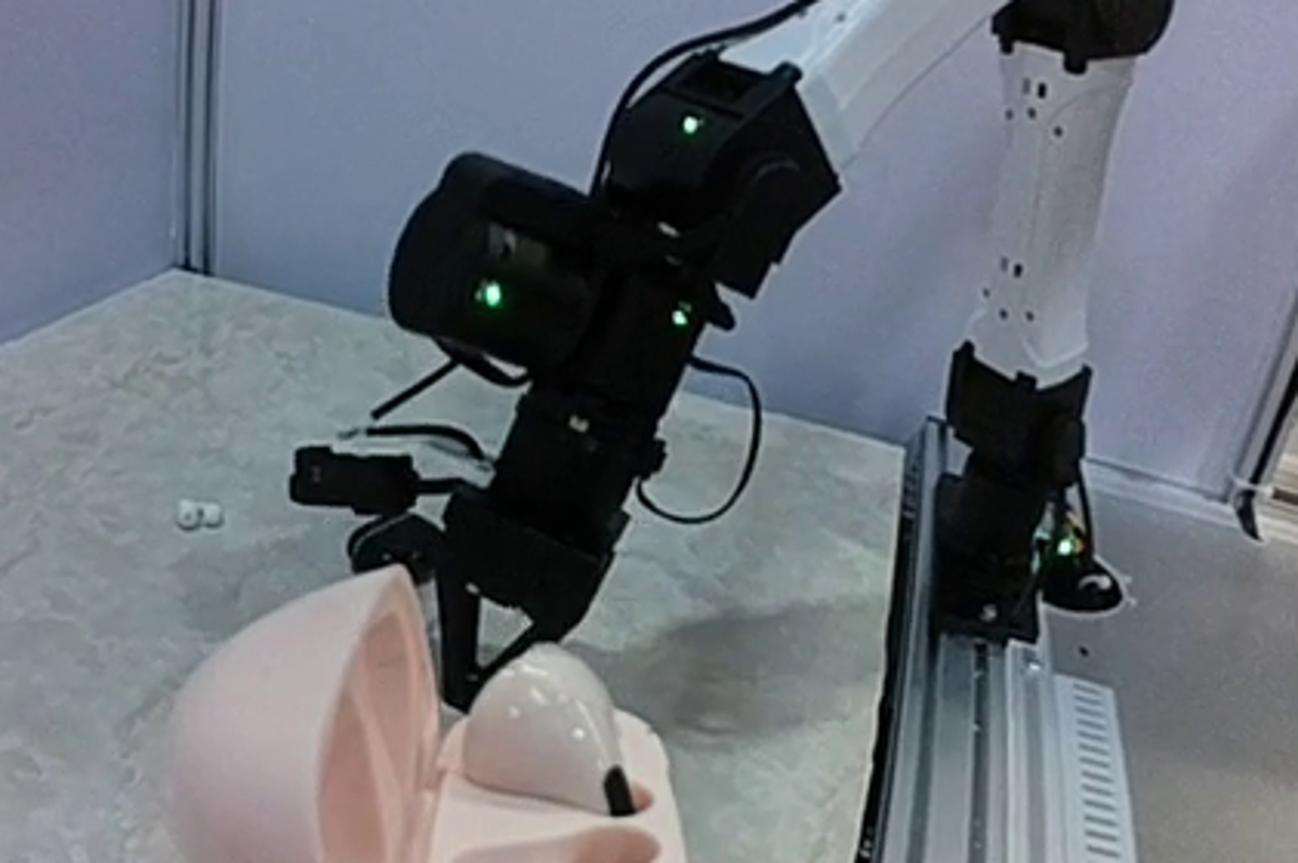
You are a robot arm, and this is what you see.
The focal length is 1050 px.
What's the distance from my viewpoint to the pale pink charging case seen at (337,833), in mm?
67mm
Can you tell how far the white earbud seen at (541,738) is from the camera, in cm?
8.3cm
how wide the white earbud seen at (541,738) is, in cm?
1.2cm
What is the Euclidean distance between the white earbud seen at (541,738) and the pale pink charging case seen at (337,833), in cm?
2.2cm
